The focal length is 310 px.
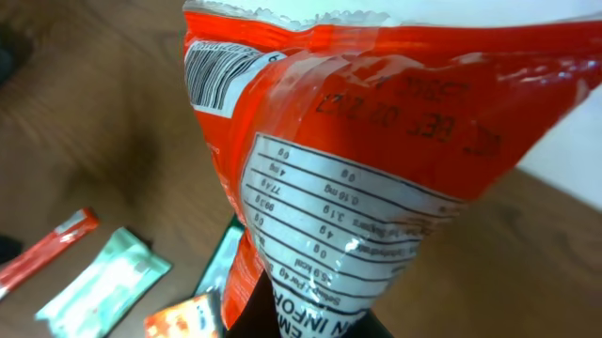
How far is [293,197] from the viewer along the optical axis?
0.231ft

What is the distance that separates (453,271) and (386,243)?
0.42m

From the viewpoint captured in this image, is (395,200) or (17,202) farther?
(17,202)

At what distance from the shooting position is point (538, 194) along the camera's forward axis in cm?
46.2

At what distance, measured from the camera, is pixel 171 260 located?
39.2 centimetres

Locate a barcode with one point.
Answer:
[221, 76]

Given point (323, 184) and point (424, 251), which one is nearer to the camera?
point (323, 184)

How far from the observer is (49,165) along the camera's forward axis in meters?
0.42

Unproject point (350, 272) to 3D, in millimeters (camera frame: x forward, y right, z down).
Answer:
(63, 11, 22)

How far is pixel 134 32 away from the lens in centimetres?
51.5

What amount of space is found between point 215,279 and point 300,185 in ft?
1.15

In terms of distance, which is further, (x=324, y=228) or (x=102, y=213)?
(x=102, y=213)

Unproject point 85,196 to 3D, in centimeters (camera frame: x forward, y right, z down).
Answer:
(41.3, -29.1, 3.9)

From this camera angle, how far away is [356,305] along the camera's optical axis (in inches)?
2.50

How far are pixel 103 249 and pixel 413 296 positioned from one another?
1.293 ft

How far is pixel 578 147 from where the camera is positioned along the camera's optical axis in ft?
1.36

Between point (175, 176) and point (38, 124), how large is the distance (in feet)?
0.73

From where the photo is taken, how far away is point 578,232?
445 mm
